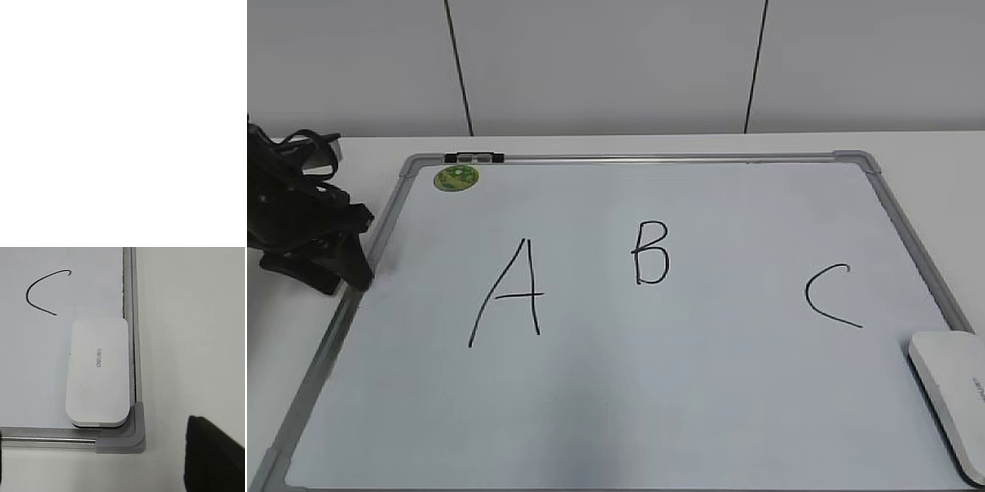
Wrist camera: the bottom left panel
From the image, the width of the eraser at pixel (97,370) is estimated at 6 cm.
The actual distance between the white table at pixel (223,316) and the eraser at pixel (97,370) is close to 18 cm.
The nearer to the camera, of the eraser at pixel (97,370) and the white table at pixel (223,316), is the eraser.
